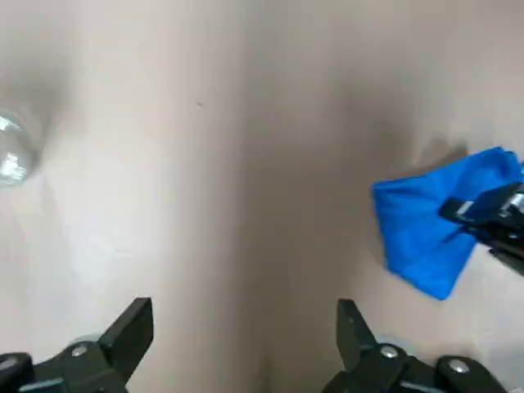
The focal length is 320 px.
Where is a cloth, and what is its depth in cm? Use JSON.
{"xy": [428, 253], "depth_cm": 35.7}
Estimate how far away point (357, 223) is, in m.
0.356
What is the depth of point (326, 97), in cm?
33.2
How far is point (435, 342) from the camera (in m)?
0.388
